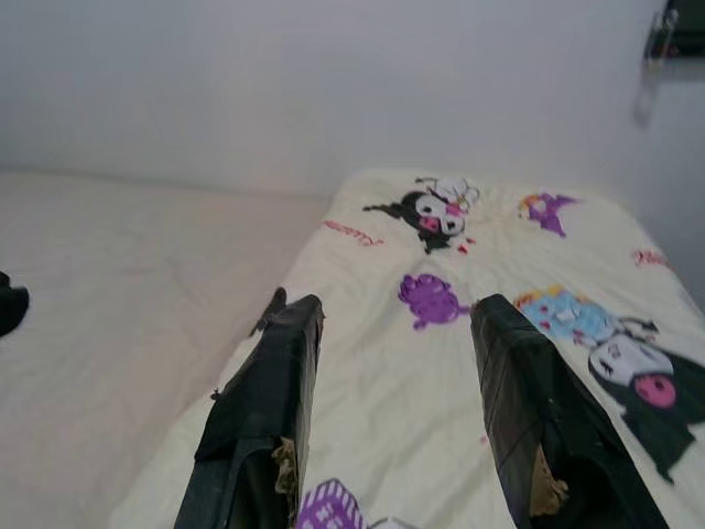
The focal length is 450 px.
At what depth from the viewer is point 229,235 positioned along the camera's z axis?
929 millimetres

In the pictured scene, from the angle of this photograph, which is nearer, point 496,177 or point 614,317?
point 614,317

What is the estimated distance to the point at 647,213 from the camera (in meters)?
0.89

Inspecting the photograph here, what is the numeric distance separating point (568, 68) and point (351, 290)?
1.948ft

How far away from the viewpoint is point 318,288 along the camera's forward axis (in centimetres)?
66.8

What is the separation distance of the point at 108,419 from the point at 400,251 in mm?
492

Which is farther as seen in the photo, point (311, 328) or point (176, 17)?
point (176, 17)

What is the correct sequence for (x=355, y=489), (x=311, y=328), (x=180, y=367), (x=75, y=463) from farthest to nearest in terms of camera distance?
(x=180, y=367) → (x=75, y=463) → (x=355, y=489) → (x=311, y=328)

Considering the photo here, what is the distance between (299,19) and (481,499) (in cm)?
87.4

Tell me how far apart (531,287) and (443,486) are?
14.54 inches

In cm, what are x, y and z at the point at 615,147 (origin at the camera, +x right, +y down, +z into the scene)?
(51.1, -21.9, 85.7)

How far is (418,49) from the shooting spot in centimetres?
86.4

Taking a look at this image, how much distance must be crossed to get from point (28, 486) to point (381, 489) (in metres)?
0.39

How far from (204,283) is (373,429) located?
1.506 feet

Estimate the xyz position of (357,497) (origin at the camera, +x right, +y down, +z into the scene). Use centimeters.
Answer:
(0.6, 21.4, 40.2)

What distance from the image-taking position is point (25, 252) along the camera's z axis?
0.89 m

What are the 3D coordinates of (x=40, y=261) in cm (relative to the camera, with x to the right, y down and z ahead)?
(-60.5, 0.3, 86.7)

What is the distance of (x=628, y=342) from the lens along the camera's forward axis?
56.7 cm

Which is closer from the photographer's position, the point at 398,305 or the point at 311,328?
the point at 311,328

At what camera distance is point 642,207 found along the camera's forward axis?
891 millimetres

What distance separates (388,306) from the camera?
0.63 meters

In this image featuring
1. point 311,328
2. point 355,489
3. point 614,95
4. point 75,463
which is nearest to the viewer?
point 311,328

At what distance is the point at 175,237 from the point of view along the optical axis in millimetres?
926
